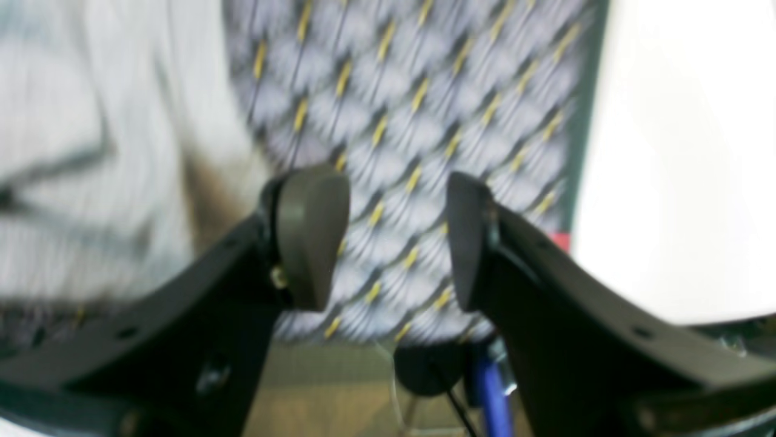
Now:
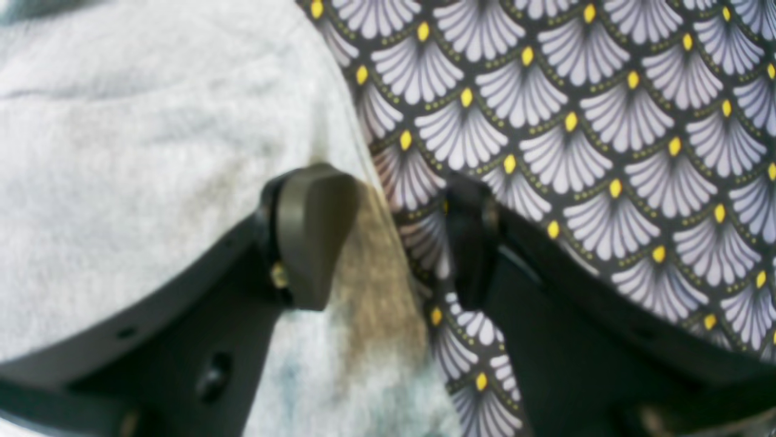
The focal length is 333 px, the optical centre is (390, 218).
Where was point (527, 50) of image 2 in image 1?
out of view
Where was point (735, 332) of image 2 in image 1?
out of view
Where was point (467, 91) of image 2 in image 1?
out of view
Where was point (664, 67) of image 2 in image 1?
out of view
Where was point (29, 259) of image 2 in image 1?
out of view
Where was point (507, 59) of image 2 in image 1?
out of view
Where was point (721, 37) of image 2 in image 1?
out of view
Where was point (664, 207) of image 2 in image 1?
out of view
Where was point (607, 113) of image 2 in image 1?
out of view
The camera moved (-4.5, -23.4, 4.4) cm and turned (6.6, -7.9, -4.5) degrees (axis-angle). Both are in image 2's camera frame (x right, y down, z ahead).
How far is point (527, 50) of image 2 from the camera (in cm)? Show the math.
Match in image 1: out of view, so can't triangulate
Depth ~ 11.7 cm
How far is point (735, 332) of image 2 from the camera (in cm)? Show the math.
Match in image 1: out of view, so can't triangulate
Depth ~ 11.9 cm
